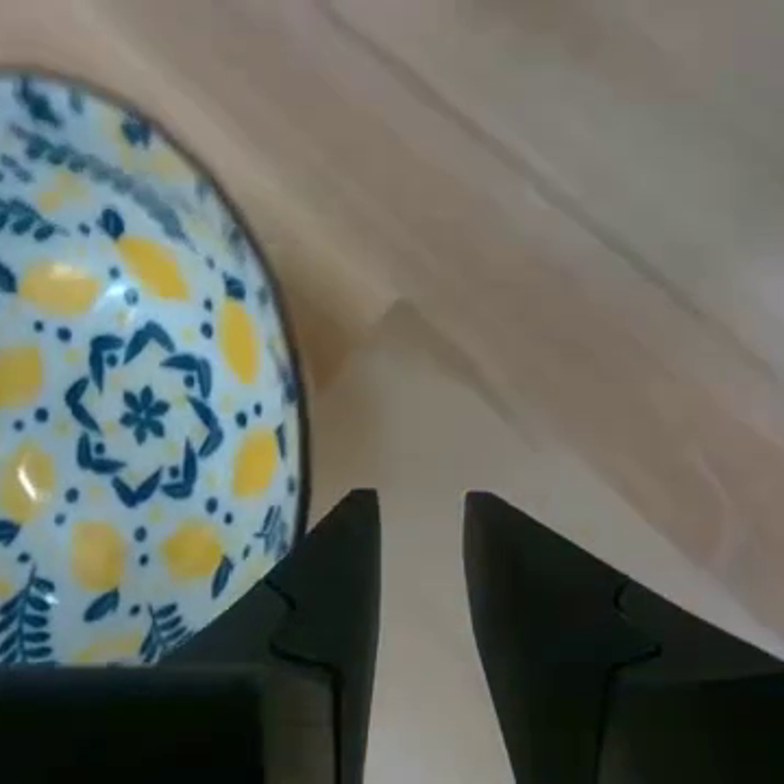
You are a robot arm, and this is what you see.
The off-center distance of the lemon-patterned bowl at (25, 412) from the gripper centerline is 9 centimetres left.
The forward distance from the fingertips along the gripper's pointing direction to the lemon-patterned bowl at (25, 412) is 6 centimetres.
